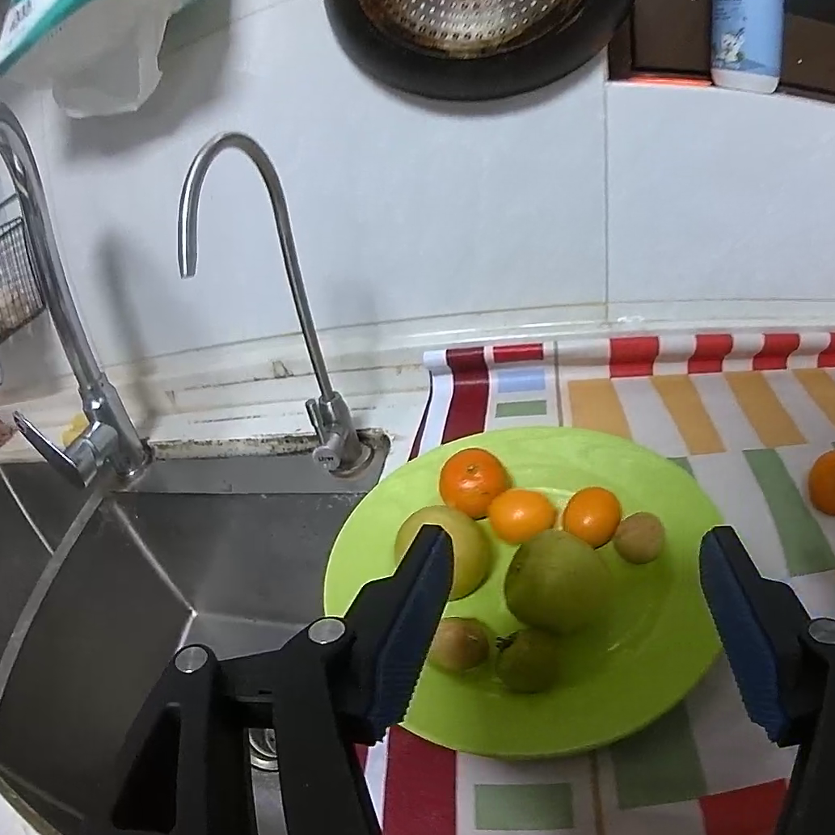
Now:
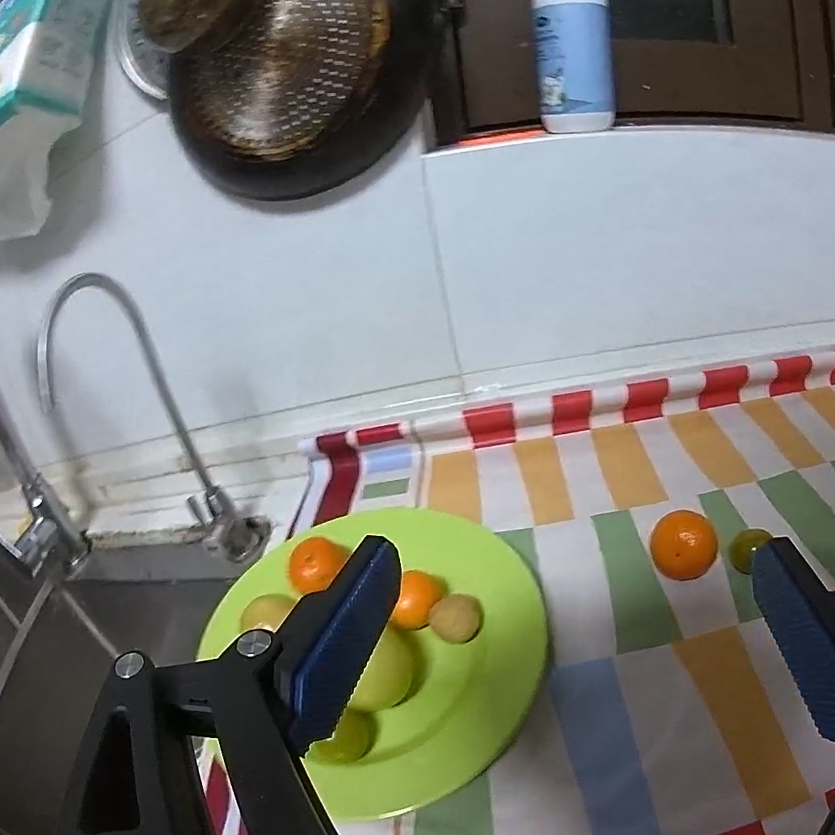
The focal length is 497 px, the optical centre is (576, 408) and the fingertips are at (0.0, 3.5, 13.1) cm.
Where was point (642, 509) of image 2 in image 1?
[786, 449]
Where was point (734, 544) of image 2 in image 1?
out of view
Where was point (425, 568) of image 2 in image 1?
[603, 486]
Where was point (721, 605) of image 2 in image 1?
out of view
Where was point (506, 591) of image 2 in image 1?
[682, 515]
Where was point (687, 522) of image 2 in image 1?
out of view
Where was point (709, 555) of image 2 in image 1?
out of view
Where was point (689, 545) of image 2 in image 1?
out of view
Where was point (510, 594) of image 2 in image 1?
[686, 518]
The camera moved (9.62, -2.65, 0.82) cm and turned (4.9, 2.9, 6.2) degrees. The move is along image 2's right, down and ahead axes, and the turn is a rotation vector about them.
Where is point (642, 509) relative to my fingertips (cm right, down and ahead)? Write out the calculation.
Match in image 1: (786, 449)
Lens distortion: too large to triangulate
Depth by eye ≈ 34.3 cm
Right of the camera = (x - centre x) * depth / focal length = (642 - 576) * 34.3 / 497 = 4.6 cm
Down from the camera = (y - centre y) * depth / focal length = (509 - 408) * 34.3 / 497 = 7.0 cm
Offset = (right, down, depth) - fingertips = (4.6, 7.0, 34.3) - (0.0, 3.5, 13.1) = (4.6, 3.5, 21.2) cm
Would closing now pinch that exact spot? no
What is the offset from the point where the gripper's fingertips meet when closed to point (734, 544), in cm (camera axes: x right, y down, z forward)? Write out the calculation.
Match in image 1: out of view, so can't triangulate
Depth by eye ≈ 28.0 cm
Right of the camera ≈ 9.5 cm
Down from the camera ≈ 8.2 cm
Offset = (right, down, depth) - fingertips = (9.5, 8.2, 28.0) - (0.0, 3.5, 13.1) = (9.5, 4.7, 14.9) cm
Would closing now pinch that exact spot? no
